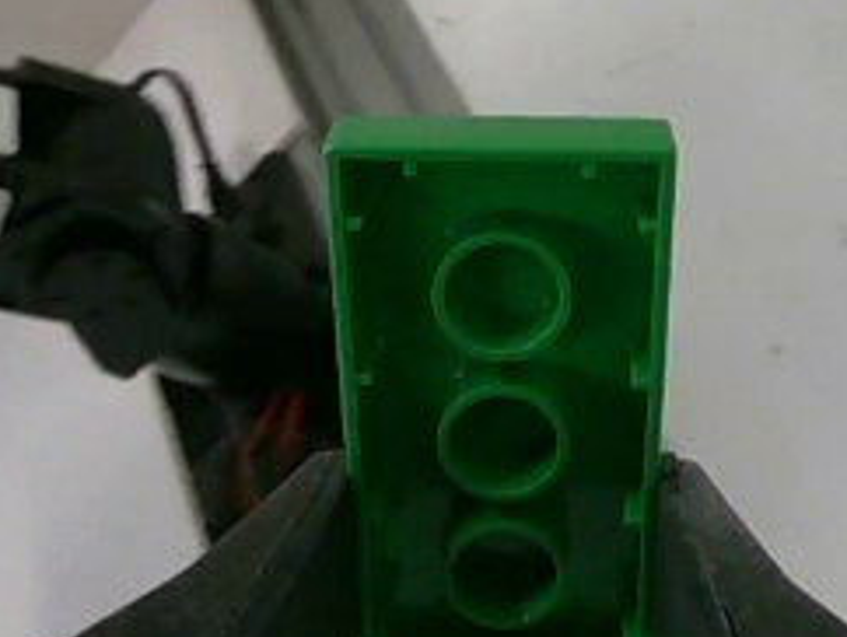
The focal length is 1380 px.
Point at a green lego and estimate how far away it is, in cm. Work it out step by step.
Location: (502, 243)
Opposite edges: (344, 413), (659, 413)
Size in pixels = 659 − 344 = 315 px
Actual size ≈ 3.1 cm
Distance from the camera = focal length × actual size ÷ size in pixels = 1380 × 3.1 ÷ 315 = 13.6 cm
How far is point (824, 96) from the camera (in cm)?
44.1
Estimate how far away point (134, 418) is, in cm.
63.3
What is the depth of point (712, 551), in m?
0.11
